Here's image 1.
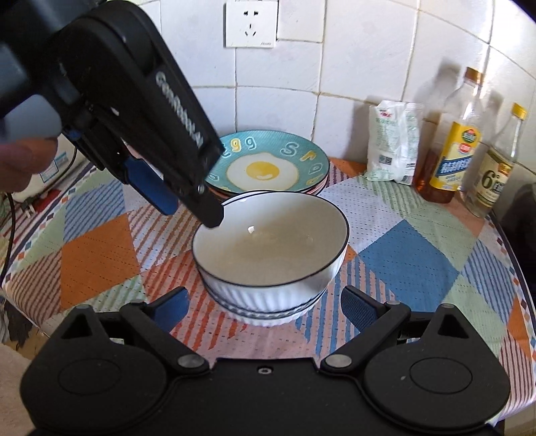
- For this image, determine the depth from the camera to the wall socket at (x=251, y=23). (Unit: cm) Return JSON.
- {"result_cm": 30.2}
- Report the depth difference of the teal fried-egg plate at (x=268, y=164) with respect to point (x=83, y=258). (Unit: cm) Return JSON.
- {"result_cm": 11.4}
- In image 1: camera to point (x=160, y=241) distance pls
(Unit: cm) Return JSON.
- {"result_cm": 30.2}
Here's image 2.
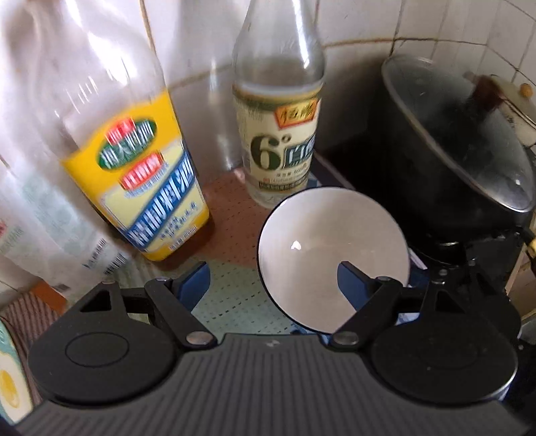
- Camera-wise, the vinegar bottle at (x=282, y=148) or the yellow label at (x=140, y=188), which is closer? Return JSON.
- {"result": "yellow label"}
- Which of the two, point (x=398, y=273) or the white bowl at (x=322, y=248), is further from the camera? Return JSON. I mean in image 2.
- {"result": "white bowl at (x=322, y=248)"}
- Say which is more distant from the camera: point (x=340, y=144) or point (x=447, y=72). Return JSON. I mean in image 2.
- {"result": "point (x=340, y=144)"}
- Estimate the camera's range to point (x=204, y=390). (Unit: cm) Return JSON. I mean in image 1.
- {"result_cm": 4.7}
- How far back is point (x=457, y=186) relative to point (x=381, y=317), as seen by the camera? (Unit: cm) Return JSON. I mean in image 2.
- {"result_cm": 10.2}
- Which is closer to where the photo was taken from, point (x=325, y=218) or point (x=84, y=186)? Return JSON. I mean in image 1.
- {"result": "point (x=325, y=218)"}
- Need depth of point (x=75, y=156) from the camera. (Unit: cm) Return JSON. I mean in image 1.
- {"result_cm": 40.4}
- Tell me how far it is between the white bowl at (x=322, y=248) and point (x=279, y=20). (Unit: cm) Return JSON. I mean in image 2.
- {"result_cm": 17.3}
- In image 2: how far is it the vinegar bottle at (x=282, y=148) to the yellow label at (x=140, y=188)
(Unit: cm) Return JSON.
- {"result_cm": 10.5}
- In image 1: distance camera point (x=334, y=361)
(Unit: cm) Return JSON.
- {"result_cm": 5.7}
